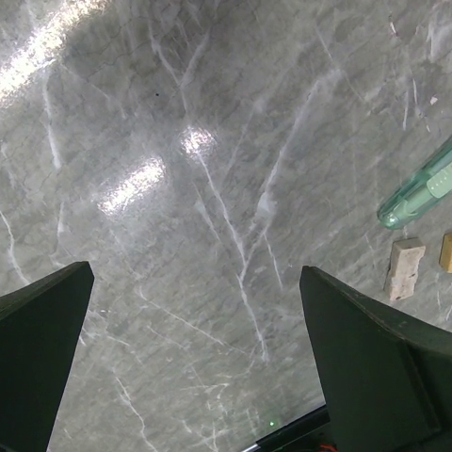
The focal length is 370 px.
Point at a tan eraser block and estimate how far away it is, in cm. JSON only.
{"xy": [406, 253], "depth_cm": 27.8}
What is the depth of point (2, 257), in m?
0.23
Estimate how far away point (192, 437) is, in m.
0.39
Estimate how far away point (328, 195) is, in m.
0.25
